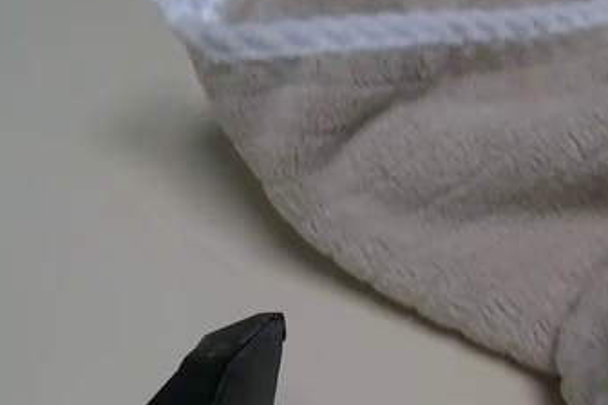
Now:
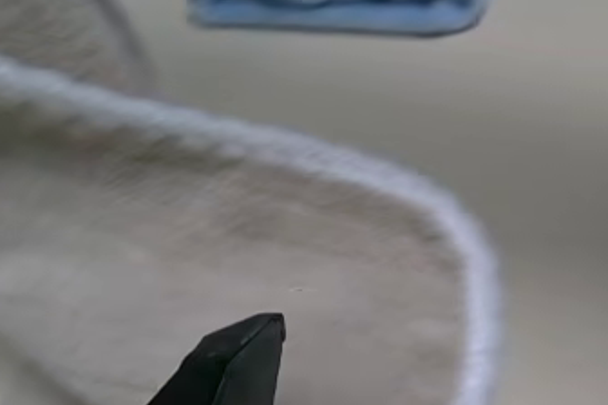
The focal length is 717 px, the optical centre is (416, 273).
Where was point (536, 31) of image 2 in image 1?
out of view
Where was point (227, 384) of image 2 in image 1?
on the gripper
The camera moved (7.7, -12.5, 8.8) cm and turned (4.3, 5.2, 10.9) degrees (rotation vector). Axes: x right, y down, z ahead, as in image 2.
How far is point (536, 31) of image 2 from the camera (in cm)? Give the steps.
In image 1: out of view, so can't triangulate
Depth by eye ≈ 38.2 cm
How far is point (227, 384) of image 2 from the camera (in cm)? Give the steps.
In image 1: it moves with the camera, so can't triangulate
Depth by eye ≈ 9.1 cm
